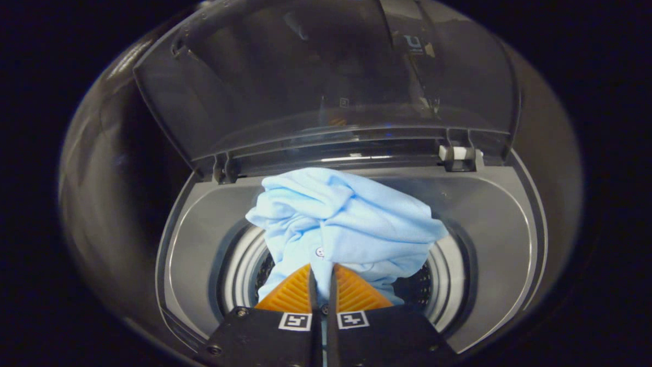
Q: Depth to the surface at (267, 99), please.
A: Roughly 12.4 centimeters from the viewpoint.
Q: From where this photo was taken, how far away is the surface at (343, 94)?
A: Depth: 11.4 centimeters.
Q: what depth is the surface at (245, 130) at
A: Its depth is about 14.7 centimeters.
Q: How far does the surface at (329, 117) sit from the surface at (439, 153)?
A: It's about 9.3 centimeters.
